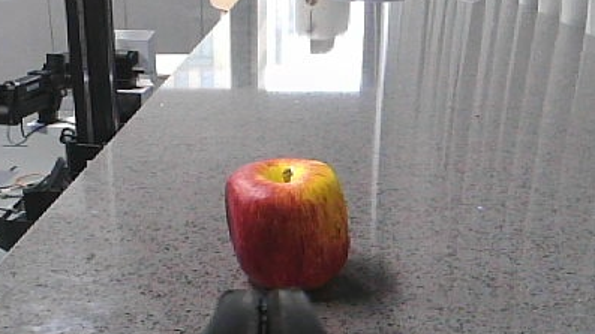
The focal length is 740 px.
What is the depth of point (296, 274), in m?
0.39
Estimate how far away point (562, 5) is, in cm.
145.7
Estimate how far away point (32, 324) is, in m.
0.37
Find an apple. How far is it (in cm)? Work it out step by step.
Position in the image: (285, 201)
Edge pixels: (228, 223), (346, 223)
Apparent size = 346 − 228 = 118 px
Real size ≈ 6.3 cm
Depth = focal length × real size / apparent size = 740 × 6.3 / 118 = 39.5 cm
